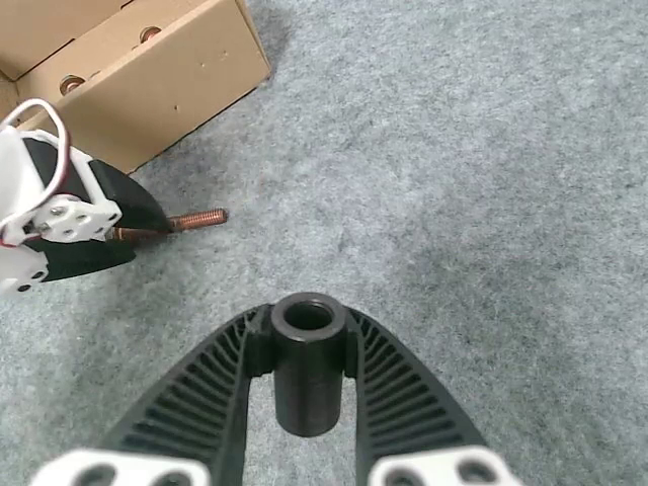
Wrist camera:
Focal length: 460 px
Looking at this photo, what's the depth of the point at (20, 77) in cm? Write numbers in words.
Forty centimetres
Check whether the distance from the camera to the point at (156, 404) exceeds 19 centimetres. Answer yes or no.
No
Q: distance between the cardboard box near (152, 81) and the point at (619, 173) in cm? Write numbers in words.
Twenty-seven centimetres
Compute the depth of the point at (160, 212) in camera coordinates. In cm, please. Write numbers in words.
Twenty-five centimetres
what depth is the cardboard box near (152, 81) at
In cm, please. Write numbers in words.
Twenty-eight centimetres
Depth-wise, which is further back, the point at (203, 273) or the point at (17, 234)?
The point at (203, 273)
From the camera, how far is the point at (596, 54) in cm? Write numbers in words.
Twenty-seven centimetres
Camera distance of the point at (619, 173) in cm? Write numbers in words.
Twenty-three centimetres
